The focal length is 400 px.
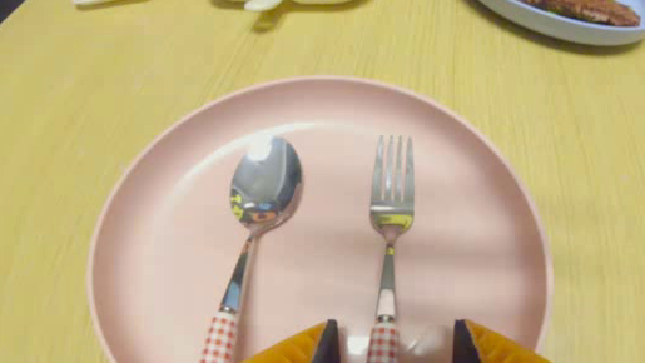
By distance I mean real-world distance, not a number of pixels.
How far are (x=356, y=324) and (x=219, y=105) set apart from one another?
0.139 metres

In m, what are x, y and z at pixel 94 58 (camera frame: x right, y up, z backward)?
(-0.205, 0.113, -0.293)

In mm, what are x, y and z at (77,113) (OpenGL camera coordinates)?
(-189, 52, -258)

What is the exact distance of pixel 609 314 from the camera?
15.0 cm

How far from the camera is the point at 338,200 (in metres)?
0.195

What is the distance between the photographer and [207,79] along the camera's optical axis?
26.0 cm

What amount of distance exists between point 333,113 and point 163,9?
0.764 feet

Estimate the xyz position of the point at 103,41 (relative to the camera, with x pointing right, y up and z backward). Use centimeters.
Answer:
(-20.7, 13.5, -30.4)

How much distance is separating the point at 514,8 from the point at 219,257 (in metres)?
0.264

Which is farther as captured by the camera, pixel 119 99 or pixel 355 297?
pixel 119 99

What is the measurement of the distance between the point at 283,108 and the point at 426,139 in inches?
3.08

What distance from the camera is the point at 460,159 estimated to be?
18.8 centimetres

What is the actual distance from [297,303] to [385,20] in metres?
0.233

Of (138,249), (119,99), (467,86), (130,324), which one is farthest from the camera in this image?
(119,99)

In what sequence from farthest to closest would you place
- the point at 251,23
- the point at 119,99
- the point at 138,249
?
the point at 251,23 → the point at 119,99 → the point at 138,249

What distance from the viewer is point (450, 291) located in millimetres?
164

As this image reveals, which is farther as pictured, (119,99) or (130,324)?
(119,99)

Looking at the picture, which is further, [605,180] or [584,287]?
[605,180]

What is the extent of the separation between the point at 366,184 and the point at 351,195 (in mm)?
10

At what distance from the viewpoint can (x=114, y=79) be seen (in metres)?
0.272

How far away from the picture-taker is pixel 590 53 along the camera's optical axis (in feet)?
0.807

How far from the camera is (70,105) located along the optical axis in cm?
26.4

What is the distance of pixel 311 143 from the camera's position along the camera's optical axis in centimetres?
21.3
